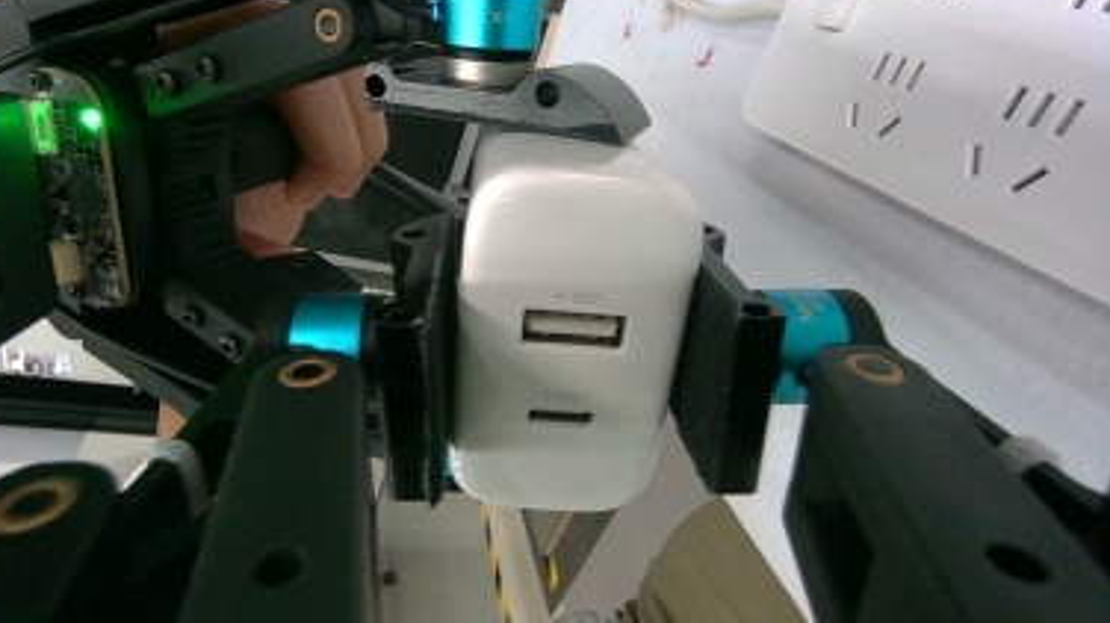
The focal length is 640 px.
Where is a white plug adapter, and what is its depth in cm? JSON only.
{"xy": [583, 231], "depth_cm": 8.6}
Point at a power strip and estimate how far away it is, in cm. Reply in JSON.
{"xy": [934, 78], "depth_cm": 16.6}
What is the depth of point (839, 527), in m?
0.069
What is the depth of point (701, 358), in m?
0.090
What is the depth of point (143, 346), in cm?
13.4
